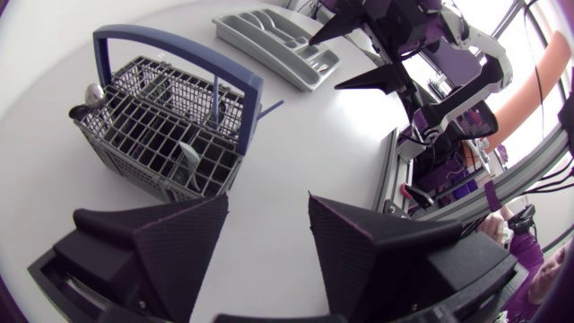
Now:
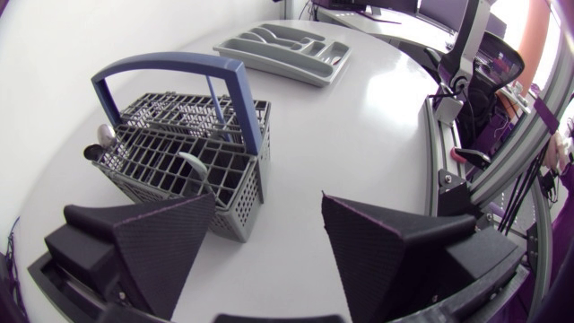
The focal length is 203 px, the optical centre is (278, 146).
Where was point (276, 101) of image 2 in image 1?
hidden
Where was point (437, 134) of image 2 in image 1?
[393, 166]
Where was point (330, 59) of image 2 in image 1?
[318, 65]
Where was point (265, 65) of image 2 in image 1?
[257, 54]
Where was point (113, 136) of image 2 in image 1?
[101, 97]
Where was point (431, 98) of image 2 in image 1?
[399, 133]
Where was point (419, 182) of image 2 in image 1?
[365, 203]
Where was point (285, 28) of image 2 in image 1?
[284, 19]
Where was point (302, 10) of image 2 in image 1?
[305, 3]
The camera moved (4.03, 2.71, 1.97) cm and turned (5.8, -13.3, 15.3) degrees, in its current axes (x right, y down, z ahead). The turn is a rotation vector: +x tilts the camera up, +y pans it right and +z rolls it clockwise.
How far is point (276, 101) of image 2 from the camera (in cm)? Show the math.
In image 1: hidden, so can't triangulate
Depth by eye ≈ 44.1 cm
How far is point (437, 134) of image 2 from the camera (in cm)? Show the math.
In image 1: (393, 166)
Lens distortion: too large to triangulate
Depth by eye ≈ 33.1 cm
